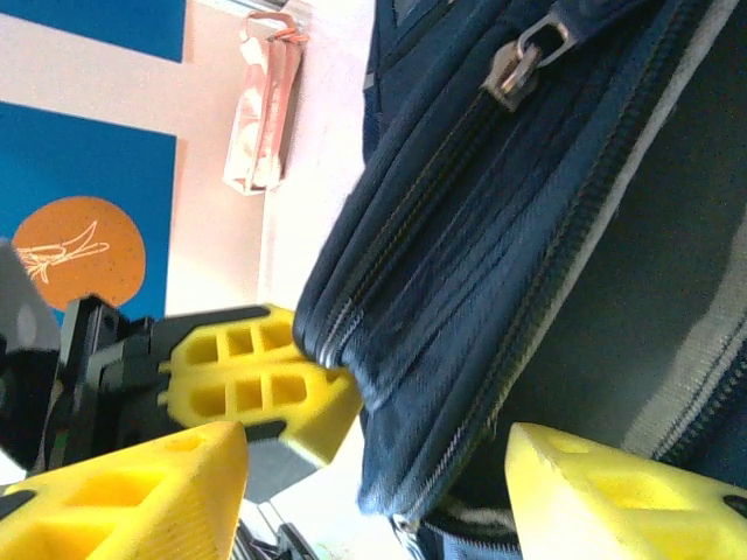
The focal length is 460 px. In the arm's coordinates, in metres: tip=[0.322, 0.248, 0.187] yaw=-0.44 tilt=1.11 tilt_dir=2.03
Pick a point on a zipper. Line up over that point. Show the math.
Zipper: at (507, 82)
Spot straight below the gripper: (377, 444)
Gap right in the picture ~ 0.035 m
Gap up in the picture ~ 0.063 m
Picture right, in the arm's axes = (cos(yaw), sin(yaw)) = (cos(-0.44), sin(-0.44)) = (0.905, -0.426)
Picture up, in the arm's axes = (-sin(yaw), cos(yaw)) = (0.426, 0.905)
Move = gap right * picture right + gap up * picture up = 0.035 * (0.905, -0.426) + 0.063 * (0.426, 0.905) = (0.059, 0.042) m
Target = tip + move = (0.322, 0.248) + (0.059, 0.042) = (0.381, 0.290) m
Length of the move = sqrt(0.059**2 + 0.042**2) = 0.072 m
Already lined up (within 0.02 m)? 0.072 >= 0.02, so no
